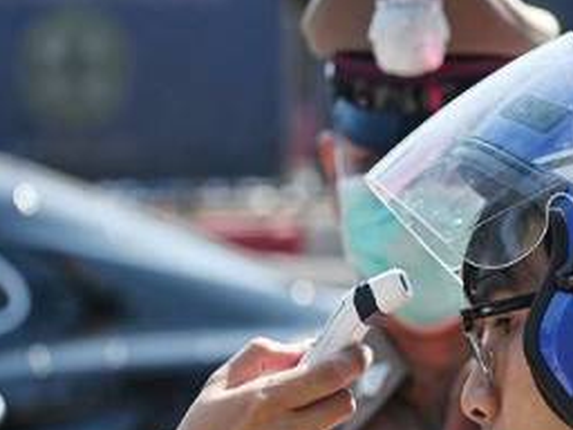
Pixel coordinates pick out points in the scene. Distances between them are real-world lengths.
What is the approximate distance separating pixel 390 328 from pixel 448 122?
0.91 m

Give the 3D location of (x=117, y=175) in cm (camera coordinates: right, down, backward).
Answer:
(-113, -26, -1430)

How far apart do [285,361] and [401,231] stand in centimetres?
93

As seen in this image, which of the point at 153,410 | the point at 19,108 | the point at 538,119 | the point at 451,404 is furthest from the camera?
the point at 19,108

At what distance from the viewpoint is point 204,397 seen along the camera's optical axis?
201cm

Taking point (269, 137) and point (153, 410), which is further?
point (269, 137)

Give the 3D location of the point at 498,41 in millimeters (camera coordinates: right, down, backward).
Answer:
(301, -246, -3074)

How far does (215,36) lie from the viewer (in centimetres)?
1416

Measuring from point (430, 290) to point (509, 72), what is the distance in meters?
0.77

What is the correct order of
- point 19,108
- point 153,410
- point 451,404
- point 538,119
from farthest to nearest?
point 19,108 → point 153,410 → point 451,404 → point 538,119

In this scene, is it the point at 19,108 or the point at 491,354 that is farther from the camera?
the point at 19,108

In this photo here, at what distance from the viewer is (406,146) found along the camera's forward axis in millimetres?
2201

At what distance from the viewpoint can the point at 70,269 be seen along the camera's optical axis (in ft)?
20.0

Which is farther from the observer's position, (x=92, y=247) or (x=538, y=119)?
(x=92, y=247)

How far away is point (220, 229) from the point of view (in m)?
13.5

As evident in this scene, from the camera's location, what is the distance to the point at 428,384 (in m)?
3.03

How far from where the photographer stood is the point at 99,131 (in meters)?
14.3

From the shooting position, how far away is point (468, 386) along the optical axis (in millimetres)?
2200

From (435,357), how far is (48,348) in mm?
3063

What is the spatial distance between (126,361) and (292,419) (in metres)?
4.04

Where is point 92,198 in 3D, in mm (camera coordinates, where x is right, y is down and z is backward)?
(-595, -52, -6580)

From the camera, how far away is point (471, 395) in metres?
2.19

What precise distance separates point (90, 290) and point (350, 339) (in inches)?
165
